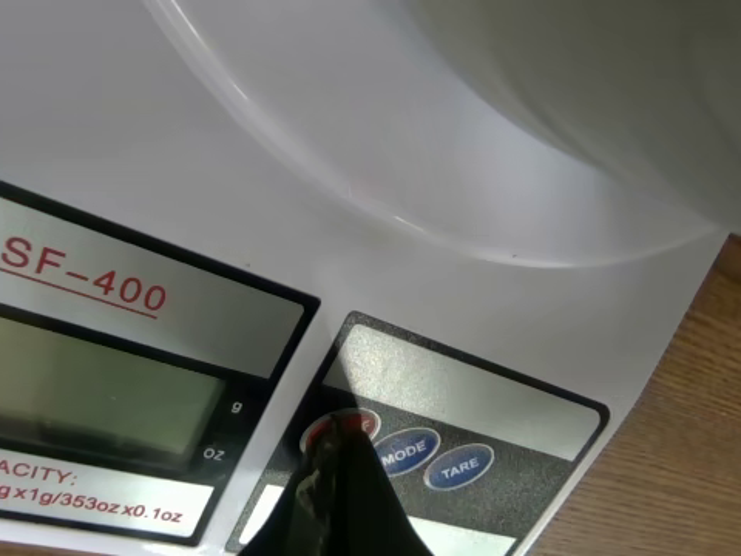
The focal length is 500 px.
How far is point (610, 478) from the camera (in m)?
0.15
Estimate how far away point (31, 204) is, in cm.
6.7
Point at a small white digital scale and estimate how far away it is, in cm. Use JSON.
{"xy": [135, 301], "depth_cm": 7.6}
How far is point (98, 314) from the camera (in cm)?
7.5
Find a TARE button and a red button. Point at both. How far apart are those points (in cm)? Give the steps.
TARE button: at (460, 465), depth: about 10.5 cm
Red button: at (360, 419), depth: about 9.5 cm
Offset across the image: about 2.5 cm
Depth offset = 10.5 - 9.5 = 1.0 cm
Total distance = sqrt(offset across the image^2 + depth offset^2) = sqrt(2.5^2 + 1.0^2) = 2.7 cm
